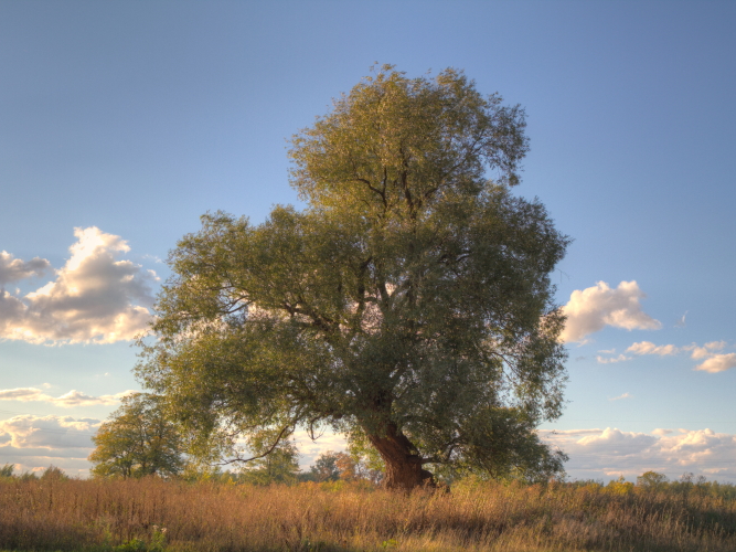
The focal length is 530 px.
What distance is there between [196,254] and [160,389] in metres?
5.06

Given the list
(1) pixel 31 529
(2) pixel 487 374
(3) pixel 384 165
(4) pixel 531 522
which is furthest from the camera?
(3) pixel 384 165

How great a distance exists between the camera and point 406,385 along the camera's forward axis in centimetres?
1698

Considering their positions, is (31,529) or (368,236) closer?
(31,529)

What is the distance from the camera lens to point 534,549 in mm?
12270

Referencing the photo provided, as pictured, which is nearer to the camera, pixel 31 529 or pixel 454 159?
pixel 31 529

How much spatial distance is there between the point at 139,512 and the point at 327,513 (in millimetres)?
4840

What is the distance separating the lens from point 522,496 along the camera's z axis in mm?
16641

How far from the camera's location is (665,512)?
17.6 m

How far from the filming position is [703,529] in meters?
17.1

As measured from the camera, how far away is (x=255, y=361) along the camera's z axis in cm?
1765

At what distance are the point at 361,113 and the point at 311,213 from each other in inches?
192

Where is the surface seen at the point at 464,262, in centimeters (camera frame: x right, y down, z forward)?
(365, -53, 1999)

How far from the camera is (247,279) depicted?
62.5 feet

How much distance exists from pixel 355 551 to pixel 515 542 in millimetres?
4113

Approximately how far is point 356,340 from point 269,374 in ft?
10.4

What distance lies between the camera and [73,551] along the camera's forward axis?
10863 mm

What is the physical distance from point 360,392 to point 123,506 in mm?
7501

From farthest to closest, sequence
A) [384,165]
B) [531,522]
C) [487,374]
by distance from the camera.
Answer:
1. [384,165]
2. [487,374]
3. [531,522]

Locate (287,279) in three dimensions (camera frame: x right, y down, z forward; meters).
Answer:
(-2.90, 0.14, 18.96)

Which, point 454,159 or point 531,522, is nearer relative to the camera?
point 531,522

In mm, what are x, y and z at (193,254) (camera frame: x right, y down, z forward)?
(-6599, -816, 19958)

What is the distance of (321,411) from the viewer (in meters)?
18.8
